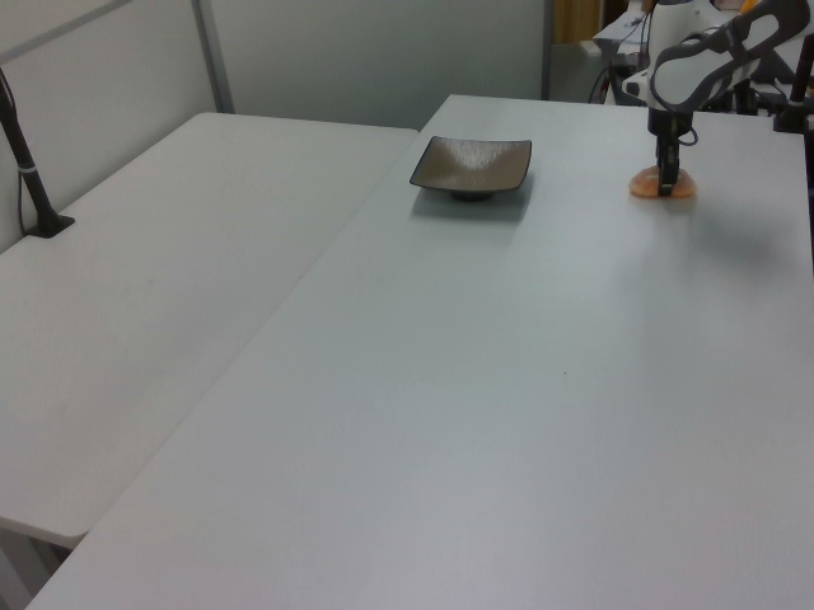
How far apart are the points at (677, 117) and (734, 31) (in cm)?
26.2
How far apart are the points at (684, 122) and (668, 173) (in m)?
0.091
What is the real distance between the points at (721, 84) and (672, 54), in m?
0.089
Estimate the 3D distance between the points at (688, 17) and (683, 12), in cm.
1.1
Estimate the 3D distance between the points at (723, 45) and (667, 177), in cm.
33.5
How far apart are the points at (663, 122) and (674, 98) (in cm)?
16.8
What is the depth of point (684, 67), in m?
1.143
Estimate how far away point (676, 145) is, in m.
1.359
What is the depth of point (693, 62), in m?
1.132
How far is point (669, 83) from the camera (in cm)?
116.8
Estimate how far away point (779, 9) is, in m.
1.017
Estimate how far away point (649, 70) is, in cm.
130.9
